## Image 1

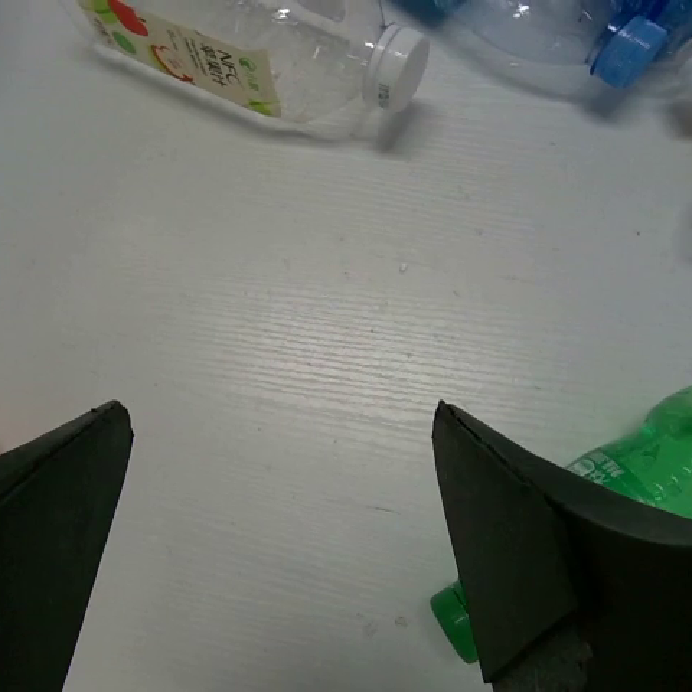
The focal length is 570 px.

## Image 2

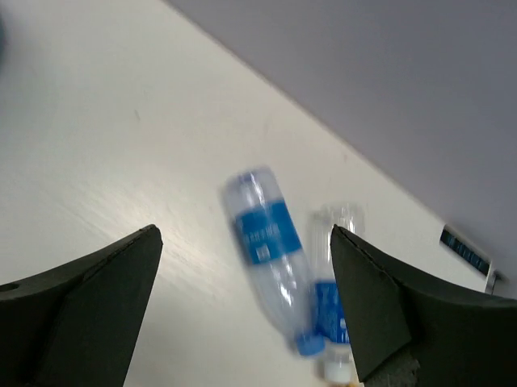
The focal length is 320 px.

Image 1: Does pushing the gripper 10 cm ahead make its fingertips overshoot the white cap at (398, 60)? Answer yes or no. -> No
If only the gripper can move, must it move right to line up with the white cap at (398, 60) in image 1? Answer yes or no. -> Yes
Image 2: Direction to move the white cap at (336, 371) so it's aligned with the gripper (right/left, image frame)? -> Left
